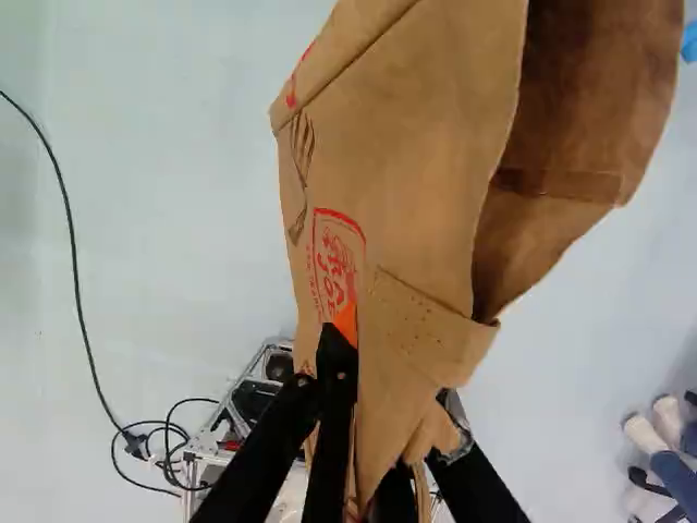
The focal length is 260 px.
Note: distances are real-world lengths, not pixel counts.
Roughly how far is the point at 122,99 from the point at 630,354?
224.6cm

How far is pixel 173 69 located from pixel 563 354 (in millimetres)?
1851

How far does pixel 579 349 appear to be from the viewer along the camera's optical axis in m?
1.096

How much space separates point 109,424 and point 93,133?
1235mm

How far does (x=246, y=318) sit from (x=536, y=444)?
56.37 inches

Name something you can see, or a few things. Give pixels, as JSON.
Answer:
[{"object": "bag", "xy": [410, 186]}]

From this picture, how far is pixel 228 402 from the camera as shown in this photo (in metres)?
0.650

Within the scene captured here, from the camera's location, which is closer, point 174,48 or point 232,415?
point 232,415

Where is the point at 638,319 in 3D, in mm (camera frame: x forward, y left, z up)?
(1069, -1183, -204)

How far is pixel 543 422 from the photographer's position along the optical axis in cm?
117.1

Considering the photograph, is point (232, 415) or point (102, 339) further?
point (102, 339)

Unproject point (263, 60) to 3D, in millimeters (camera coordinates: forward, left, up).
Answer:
(874, 321, 713)

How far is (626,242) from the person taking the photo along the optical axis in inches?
39.40

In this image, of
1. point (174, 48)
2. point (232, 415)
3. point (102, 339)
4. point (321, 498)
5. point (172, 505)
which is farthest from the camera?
point (172, 505)

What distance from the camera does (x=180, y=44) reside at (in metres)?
0.862

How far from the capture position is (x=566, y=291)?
3.415 feet

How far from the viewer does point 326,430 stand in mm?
103

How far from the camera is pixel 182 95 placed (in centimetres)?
89.8
